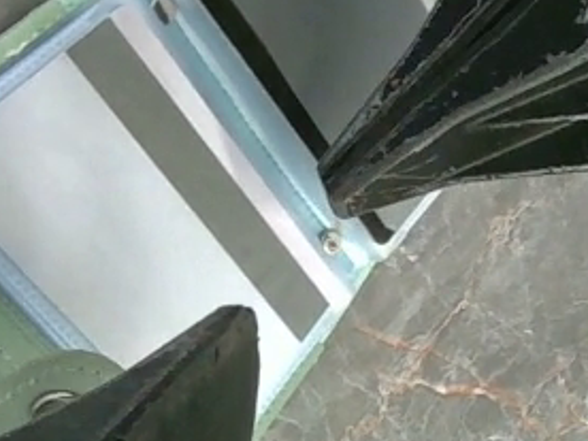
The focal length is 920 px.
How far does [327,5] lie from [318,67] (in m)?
0.015

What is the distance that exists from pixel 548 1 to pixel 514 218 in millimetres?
150

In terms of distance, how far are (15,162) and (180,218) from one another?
1.43 inches

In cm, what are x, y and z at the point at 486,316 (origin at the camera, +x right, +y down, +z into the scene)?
(6.2, 3.1, 28.9)

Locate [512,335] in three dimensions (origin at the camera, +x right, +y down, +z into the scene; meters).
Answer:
(0.072, 0.038, 0.297)

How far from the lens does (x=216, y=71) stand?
8.43 inches

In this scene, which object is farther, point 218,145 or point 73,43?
point 218,145

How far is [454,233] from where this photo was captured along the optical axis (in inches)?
11.09

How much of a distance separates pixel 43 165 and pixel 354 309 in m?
0.097

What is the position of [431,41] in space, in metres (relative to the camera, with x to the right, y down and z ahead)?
(0.028, -0.036, 0.182)

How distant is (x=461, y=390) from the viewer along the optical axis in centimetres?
28.0

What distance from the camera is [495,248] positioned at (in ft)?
0.965

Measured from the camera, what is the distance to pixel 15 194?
18.6cm

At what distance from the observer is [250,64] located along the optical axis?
8.56 inches

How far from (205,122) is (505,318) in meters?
0.133

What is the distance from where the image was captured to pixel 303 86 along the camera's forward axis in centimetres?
22.5

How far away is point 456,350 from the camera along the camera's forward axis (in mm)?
279

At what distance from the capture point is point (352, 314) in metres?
0.252

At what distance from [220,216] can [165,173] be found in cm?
1.6
